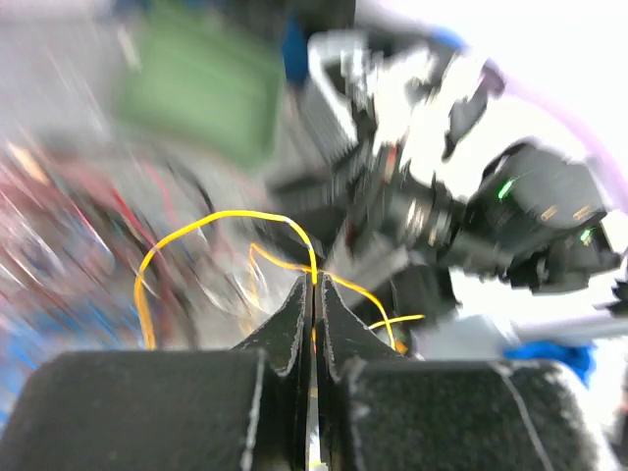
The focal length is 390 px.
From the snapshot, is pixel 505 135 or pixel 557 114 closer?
pixel 557 114

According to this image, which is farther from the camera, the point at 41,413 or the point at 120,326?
the point at 120,326

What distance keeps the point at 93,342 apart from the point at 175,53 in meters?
0.420

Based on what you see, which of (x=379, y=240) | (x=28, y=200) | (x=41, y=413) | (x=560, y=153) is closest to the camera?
(x=41, y=413)

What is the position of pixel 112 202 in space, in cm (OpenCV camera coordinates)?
(-23.7, -3.9, 43.6)

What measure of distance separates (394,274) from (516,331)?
14.38 inches

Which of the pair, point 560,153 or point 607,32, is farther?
point 607,32

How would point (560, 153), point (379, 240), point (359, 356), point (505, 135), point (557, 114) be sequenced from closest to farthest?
point (359, 356) → point (560, 153) → point (379, 240) → point (557, 114) → point (505, 135)

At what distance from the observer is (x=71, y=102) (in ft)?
1.498

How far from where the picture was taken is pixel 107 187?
44.2 cm

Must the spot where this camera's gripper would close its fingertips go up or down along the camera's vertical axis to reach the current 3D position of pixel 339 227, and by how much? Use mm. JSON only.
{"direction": "up", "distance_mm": 25}

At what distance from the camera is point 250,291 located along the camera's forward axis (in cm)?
48.9

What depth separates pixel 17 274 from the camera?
0.361 metres

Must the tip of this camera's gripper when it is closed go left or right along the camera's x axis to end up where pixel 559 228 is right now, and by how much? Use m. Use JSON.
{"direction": "right", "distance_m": 0.144}

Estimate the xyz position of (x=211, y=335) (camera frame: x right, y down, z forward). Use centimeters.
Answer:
(-12.4, 11.3, 44.1)

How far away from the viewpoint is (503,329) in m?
0.741

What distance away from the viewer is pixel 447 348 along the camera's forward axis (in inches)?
25.40

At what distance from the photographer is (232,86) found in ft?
1.967

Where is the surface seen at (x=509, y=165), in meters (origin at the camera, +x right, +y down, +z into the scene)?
(0.114, -0.043, 0.229)

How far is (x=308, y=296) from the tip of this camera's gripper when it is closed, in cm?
3.2

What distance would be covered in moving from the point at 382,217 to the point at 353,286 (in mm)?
306

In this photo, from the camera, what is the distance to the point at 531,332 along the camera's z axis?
0.705 metres

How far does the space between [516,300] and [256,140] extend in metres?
0.424

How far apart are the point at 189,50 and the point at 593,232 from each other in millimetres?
556

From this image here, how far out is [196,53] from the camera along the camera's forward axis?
568 mm

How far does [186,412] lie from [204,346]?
0.430 meters

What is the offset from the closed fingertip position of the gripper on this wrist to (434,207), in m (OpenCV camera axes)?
(0.087, -0.040, 0.135)
